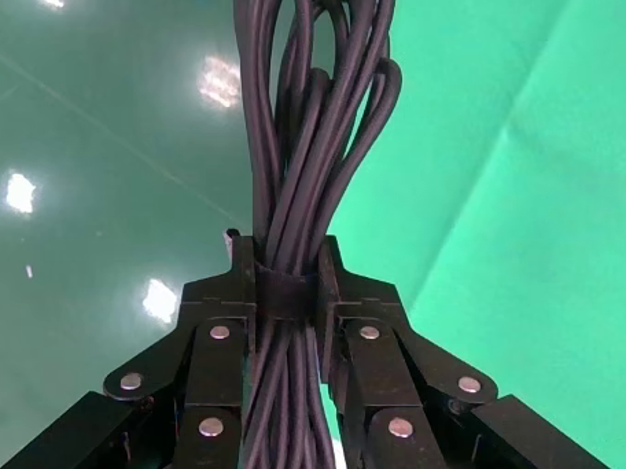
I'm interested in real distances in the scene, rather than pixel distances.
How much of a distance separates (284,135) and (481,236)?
26.2cm

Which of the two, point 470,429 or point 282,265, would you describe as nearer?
point 470,429

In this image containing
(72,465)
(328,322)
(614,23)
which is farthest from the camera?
(614,23)

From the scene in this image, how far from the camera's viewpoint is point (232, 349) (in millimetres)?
116

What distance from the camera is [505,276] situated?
15.40 inches

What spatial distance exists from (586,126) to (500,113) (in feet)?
0.15

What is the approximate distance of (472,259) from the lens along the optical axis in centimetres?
39.7

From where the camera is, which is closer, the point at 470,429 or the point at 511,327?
the point at 470,429

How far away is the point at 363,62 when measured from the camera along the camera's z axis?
0.485 ft

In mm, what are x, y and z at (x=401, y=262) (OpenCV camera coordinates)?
(60, 20, 423)

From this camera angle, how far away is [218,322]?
0.12 meters

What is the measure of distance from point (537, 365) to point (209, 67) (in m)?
0.30

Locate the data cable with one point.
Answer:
(312, 114)

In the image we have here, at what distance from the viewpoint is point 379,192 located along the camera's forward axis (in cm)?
41.6

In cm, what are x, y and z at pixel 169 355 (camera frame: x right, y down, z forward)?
(-2.8, 2.4, 11.5)

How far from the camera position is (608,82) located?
34.1 cm

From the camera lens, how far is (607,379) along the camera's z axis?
1.234 feet

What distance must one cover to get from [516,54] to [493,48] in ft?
0.04
